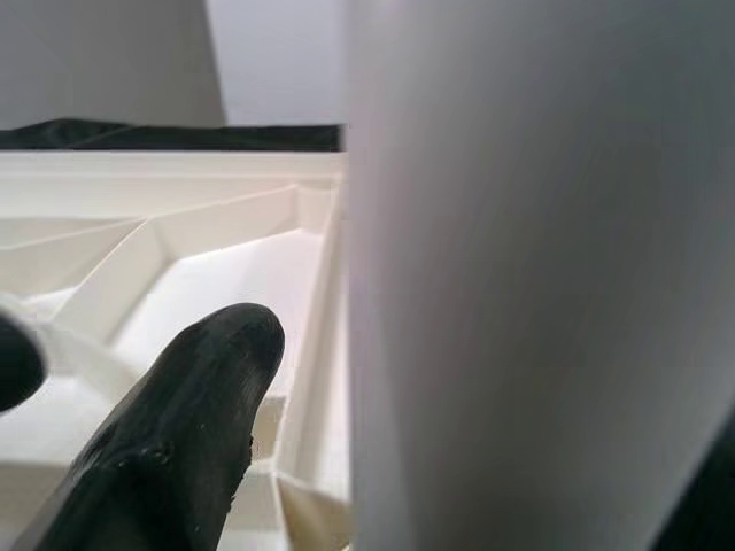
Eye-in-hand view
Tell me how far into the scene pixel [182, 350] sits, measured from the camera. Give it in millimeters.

Roughly 76 mm

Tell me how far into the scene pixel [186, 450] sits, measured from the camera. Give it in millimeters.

Roughly 61 mm

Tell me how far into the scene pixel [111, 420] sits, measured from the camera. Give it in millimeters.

Roughly 66 mm

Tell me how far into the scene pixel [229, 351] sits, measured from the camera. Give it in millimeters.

Roughly 77 mm

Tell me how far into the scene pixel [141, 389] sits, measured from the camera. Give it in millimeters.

Roughly 69 mm

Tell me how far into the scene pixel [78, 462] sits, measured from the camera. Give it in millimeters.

Roughly 63 mm

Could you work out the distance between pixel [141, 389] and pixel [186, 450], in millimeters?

Roughly 14 mm

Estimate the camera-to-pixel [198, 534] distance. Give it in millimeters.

Roughly 63 mm

